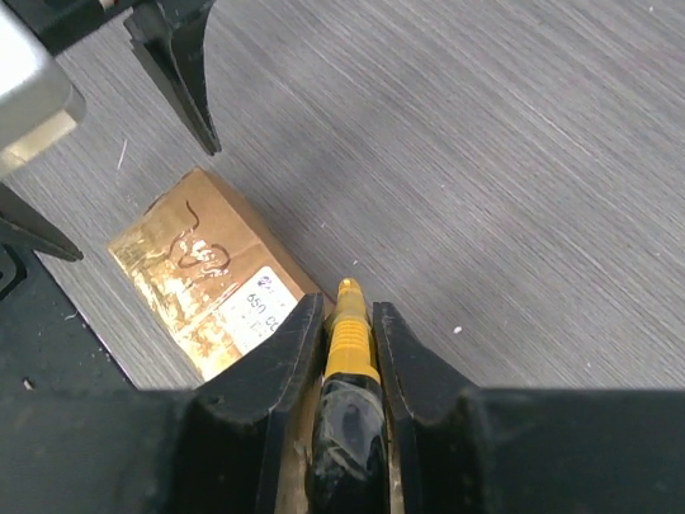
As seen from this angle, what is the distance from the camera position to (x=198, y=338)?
27.3 centimetres

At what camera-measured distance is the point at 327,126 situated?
355mm

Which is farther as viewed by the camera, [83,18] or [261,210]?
[261,210]

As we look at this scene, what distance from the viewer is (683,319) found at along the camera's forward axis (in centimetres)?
29.5

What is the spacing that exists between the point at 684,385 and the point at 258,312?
0.26m

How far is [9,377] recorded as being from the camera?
367 millimetres

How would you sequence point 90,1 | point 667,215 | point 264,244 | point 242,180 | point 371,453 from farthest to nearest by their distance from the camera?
point 242,180, point 667,215, point 264,244, point 90,1, point 371,453

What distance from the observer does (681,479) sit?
0.03 metres

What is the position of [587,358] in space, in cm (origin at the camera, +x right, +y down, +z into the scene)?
(15.2, 6.3, 30.2)

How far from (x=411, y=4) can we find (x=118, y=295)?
0.987 ft

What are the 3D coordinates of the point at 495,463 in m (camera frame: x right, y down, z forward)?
(0.010, 0.013, 0.031)

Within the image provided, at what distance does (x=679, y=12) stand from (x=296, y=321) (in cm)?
35.9

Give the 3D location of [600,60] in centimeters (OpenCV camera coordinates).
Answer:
(17.5, -13.3, 32.7)

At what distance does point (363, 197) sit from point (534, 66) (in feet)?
0.48

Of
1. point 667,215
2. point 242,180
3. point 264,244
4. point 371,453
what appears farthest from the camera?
point 242,180

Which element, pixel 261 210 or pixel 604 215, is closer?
pixel 604 215

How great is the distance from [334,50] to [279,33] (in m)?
0.05

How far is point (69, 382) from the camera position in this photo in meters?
0.36

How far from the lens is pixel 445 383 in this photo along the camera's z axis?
83mm

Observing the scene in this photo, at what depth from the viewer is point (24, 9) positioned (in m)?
0.11

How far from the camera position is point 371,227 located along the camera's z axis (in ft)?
1.11

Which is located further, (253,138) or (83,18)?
(253,138)

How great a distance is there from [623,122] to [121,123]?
363mm
